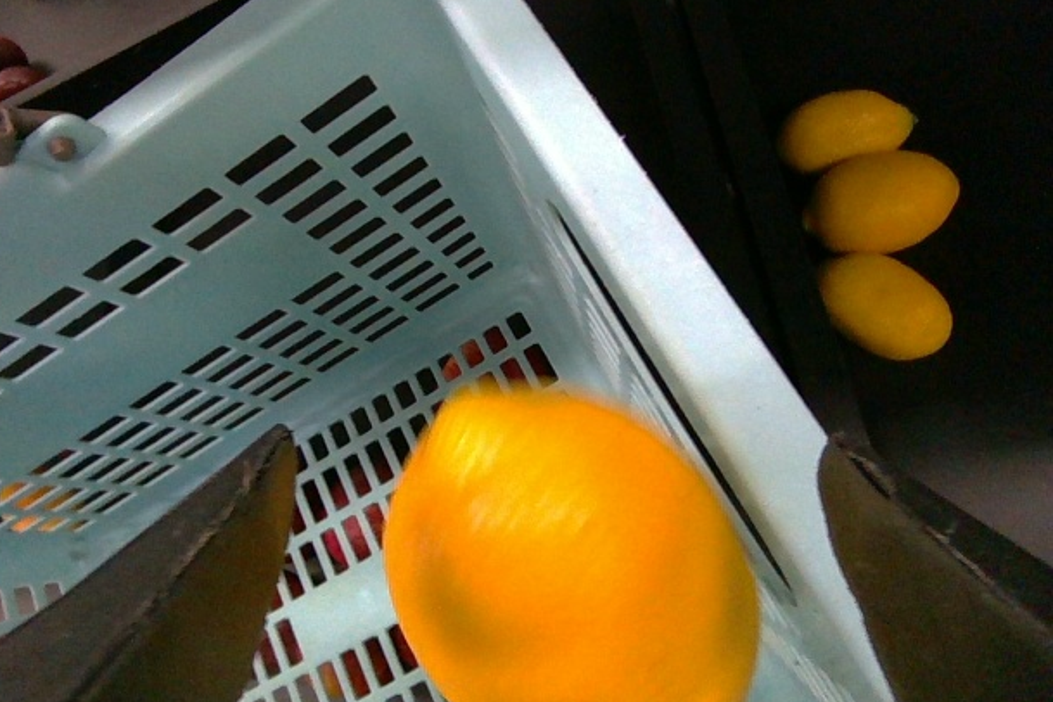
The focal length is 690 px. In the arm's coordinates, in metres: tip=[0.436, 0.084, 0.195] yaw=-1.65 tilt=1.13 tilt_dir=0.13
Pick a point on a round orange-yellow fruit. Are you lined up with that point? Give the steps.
Round orange-yellow fruit: pixel (569, 559)
Going straight down, the gripper lands at: (624, 522)
Offset right in the picture ≈ -0.009 m
Offset up in the picture ≈ -0.008 m
Picture right, in the arm's axes = (cos(yaw), sin(yaw)) = (cos(-1.65), sin(-1.65)) = (-0.079, -0.997)
Picture up, in the arm's axes = (-sin(yaw), cos(yaw)) = (0.997, -0.079)
Move = offset right · picture right + offset up · picture up = -0.009 · (-0.079, -0.997) + (-0.008) · (0.997, -0.079) = (-0.007, 0.010) m
Goal = tip + move = (0.436, 0.084) + (-0.007, 0.010) = (0.429, 0.094) m
Distance to move = √((-0.007)² + 0.010²) = 0.012 m
Lined up (within 0.02 m)? 0.012 < 0.02, so yes
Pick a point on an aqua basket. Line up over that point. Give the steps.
Aqua basket: pixel (640, 241)
Going straight down, the gripper lands at: (624, 522)
Offset right in the picture ≈ 0.013 m
Offset up in the picture ≈ 0.048 m
Picture right, in the arm's axes = (cos(yaw), sin(yaw)) = (cos(-1.65), sin(-1.65)) = (-0.079, -0.997)
Picture up, in the arm's axes = (-sin(yaw), cos(yaw)) = (0.997, -0.079)
Move = offset right · picture right + offset up · picture up = 0.013 · (-0.079, -0.997) + 0.048 · (0.997, -0.079) = (0.047, -0.017) m
Goal = tip + move = (0.436, 0.084) + (0.047, -0.017) = (0.483, 0.067) m
Distance to move = √(0.047² + (-0.017)²) = 0.050 m
Lined up before the move (within 0.02 m)? 0.050 ≥ 0.02, so no
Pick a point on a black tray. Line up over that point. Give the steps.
Black tray: pixel (984, 414)
Going straight down, the gripper lands at: (624, 522)
Offset right in the picture ≈ 0.144 m
Offset up in the picture ≈ 0.126 m
Picture right, in the arm's axes = (cos(yaw), sin(yaw)) = (cos(-1.65), sin(-1.65)) = (-0.079, -0.997)
Picture up, in the arm's axes = (-sin(yaw), cos(yaw)) = (0.997, -0.079)
Move = offset right · picture right + offset up · picture up = 0.144 · (-0.079, -0.997) + 0.126 · (0.997, -0.079) = (0.114, -0.154) m
Goal = tip + move = (0.436, 0.084) + (0.114, -0.154) = (0.550, -0.070) m
Distance to move = √(0.114² + (-0.154)²) = 0.192 m
Lined up before the move (within 0.02 m)? 0.192 ≥ 0.02, so no
